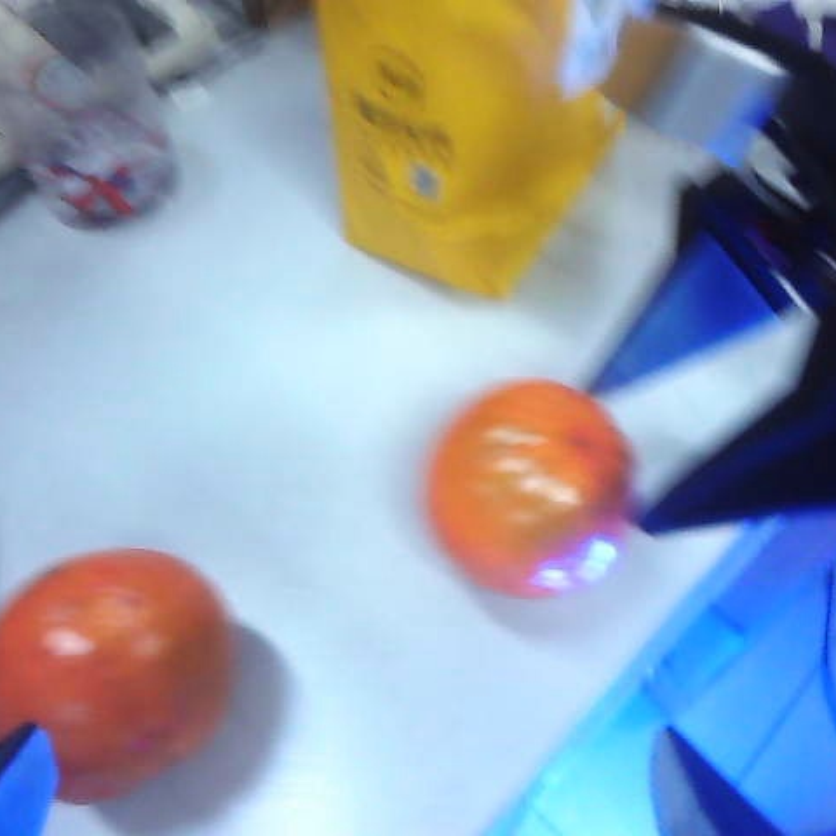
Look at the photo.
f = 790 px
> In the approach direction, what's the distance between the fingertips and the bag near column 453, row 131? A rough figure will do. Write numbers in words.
Twenty-six centimetres
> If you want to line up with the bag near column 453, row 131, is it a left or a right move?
Right
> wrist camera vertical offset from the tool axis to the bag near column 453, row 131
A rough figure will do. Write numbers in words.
Three centimetres up
